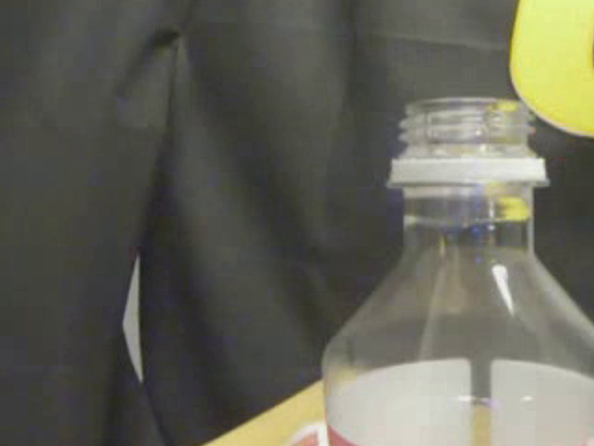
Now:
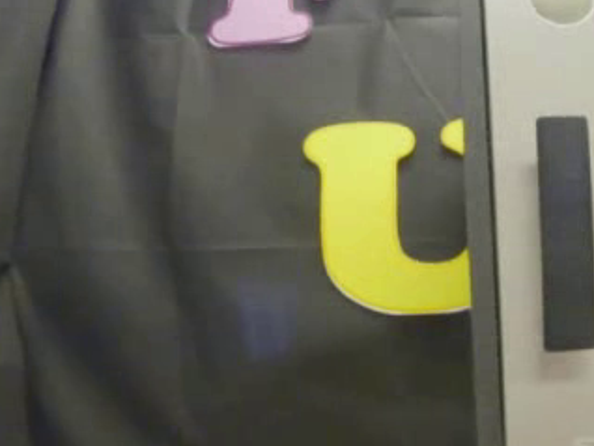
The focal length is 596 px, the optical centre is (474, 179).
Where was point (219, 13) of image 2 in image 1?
out of view
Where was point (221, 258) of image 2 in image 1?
[402, 51]
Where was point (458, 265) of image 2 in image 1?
out of view
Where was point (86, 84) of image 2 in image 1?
out of view
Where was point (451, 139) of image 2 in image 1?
out of view
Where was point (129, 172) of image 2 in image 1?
out of view
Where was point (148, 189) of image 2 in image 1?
out of view
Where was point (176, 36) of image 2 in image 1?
out of view
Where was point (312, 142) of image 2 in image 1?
out of view
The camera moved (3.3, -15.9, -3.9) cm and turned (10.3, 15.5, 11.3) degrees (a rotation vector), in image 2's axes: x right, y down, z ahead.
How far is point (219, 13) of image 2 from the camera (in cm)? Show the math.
Match in image 1: out of view, so can't triangulate
Depth ≈ 98.4 cm
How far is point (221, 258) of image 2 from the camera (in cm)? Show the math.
Match in image 1: (402, 51)
Lens distortion: too large to triangulate
Depth ≈ 88.9 cm
